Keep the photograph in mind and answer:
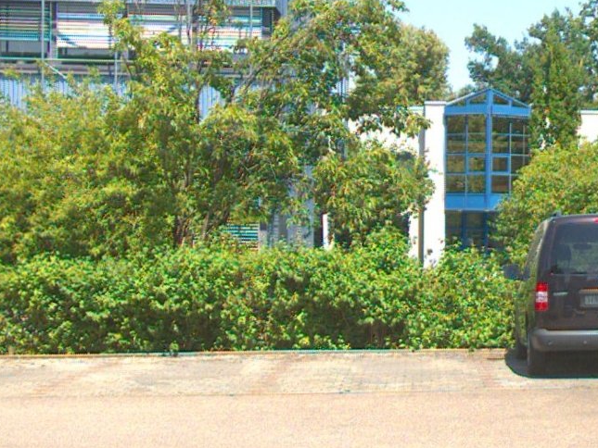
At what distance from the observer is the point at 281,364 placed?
778 inches

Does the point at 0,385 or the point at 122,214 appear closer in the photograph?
the point at 0,385

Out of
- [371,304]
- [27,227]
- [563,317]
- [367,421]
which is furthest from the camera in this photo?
[27,227]

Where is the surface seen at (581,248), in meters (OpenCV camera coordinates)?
(3.25, 0.27, 17.08)

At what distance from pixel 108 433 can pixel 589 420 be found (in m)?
4.25

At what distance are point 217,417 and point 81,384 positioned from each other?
3.97 meters

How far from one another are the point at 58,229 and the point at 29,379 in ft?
13.7

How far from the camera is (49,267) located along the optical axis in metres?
21.9

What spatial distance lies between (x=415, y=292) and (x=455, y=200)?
48014 mm

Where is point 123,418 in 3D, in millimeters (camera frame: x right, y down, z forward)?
(-1636, 1764, 14554)

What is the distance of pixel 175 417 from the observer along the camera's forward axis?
14437mm

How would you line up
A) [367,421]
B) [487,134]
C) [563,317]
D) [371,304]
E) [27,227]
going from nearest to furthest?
[367,421] → [563,317] → [371,304] → [27,227] → [487,134]

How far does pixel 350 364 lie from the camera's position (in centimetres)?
1968

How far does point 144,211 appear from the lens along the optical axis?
77.7 ft

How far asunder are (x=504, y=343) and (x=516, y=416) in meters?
7.57

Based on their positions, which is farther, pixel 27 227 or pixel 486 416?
pixel 27 227

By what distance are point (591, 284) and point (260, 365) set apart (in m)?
4.93

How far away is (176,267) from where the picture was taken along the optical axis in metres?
21.7

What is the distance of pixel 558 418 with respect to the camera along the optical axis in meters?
13.4

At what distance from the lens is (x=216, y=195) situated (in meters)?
22.7

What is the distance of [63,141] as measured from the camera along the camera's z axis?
2342cm

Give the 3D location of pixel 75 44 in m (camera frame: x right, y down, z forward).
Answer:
(-4.79, -3.70, 33.72)

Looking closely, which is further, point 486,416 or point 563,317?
point 563,317
